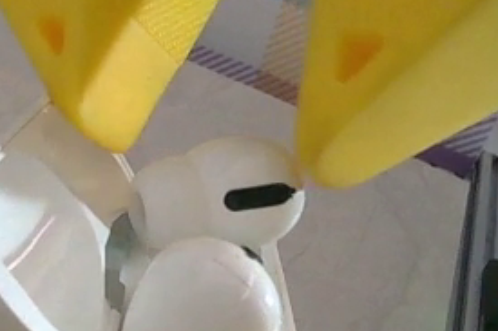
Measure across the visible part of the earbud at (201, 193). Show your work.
Real size ≈ 2.0 cm
Edges: (136, 193), (303, 193)
Apparent size = 303 - 136 = 167 px
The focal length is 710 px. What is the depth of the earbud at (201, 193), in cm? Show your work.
Depth = focal length * real size / apparent size = 710 * 2.0 / 167 = 8.5 cm
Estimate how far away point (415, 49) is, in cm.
7.3
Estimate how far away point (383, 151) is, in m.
0.084
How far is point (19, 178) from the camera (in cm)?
8.3
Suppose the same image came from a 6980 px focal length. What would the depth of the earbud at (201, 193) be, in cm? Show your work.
Depth = focal length * real size / apparent size = 6980 * 2.0 / 167 = 83.6 cm
